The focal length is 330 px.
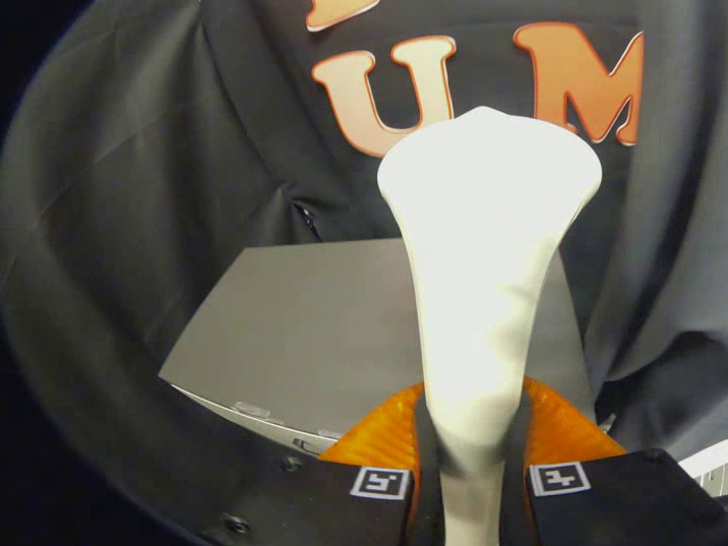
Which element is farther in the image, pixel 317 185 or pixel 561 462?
pixel 317 185

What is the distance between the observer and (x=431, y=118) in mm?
684

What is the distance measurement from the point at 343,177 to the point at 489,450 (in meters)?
0.96

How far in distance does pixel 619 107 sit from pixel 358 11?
0.65m

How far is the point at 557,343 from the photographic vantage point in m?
0.26

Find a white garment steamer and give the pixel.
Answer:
(484, 277)

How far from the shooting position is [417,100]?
0.66m

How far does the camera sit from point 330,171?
37.71 inches

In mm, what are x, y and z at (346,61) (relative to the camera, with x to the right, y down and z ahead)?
(-95, -581, 651)

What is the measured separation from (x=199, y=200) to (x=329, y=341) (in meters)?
0.68

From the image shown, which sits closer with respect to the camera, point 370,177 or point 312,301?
point 312,301

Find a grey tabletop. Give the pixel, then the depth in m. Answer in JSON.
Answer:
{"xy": [300, 328], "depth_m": 0.372}

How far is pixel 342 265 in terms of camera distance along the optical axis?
44.1 cm

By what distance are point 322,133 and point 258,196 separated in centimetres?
29.1

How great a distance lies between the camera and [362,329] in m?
0.34

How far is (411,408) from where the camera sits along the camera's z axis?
0.12 metres

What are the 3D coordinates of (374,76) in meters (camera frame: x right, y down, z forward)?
(-0.015, -0.532, 0.660)

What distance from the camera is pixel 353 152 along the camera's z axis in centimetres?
85.9

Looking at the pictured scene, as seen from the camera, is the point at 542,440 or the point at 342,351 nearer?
the point at 542,440
